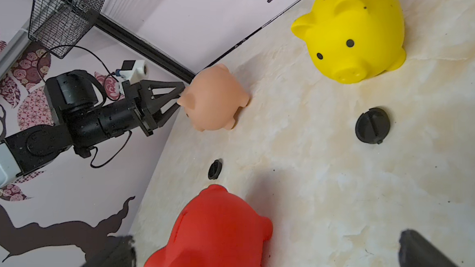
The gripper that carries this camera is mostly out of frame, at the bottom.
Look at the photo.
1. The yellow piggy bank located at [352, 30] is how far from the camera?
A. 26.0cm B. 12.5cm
A. 26.0cm
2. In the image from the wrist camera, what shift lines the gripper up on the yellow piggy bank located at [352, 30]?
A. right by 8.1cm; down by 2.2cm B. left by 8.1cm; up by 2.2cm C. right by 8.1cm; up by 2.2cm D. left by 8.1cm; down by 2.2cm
C. right by 8.1cm; up by 2.2cm
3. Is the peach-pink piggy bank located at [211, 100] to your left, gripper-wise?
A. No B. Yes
B. Yes
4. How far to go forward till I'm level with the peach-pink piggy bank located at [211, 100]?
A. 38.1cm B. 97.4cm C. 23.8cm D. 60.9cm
A. 38.1cm
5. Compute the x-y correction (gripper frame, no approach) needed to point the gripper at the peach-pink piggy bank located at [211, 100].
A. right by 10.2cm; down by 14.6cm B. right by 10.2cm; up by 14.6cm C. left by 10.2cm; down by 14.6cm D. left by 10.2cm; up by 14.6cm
C. left by 10.2cm; down by 14.6cm
